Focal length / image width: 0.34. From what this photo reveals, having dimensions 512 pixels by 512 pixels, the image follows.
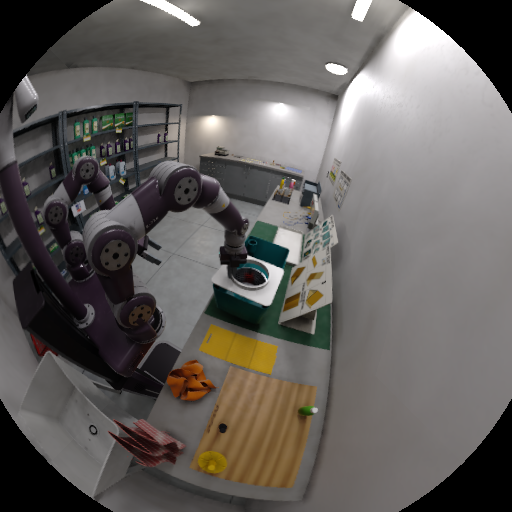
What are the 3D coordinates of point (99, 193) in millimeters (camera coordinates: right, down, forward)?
(-512, -205, 391)

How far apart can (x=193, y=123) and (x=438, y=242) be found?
4.799 m

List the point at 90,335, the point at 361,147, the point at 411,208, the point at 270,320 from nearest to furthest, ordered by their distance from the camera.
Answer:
the point at 90,335 < the point at 411,208 < the point at 270,320 < the point at 361,147

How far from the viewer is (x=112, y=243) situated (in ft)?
0.654

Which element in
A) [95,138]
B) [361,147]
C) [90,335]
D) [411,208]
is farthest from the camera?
[95,138]

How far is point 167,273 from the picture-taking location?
6.323 ft

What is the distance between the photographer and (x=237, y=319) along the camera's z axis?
79.2cm

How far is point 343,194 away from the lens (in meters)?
1.277

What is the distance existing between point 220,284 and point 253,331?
28.5 centimetres

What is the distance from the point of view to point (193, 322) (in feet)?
5.062

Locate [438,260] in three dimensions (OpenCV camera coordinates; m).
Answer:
(0.462, 0.011, 0.275)

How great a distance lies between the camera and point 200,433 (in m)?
0.377

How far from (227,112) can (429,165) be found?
4114 millimetres

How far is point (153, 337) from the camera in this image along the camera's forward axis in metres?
0.355

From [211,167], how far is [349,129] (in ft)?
9.319

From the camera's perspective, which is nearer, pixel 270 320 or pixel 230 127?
pixel 270 320

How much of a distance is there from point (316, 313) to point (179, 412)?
803mm

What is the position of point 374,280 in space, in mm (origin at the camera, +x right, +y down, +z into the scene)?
(469, 97, 586)

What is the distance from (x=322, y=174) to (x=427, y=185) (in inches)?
106.99

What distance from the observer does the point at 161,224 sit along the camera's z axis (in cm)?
265.5

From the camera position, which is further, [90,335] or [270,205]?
[270,205]

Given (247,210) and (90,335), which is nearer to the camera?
(90,335)

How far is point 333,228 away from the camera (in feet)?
3.669
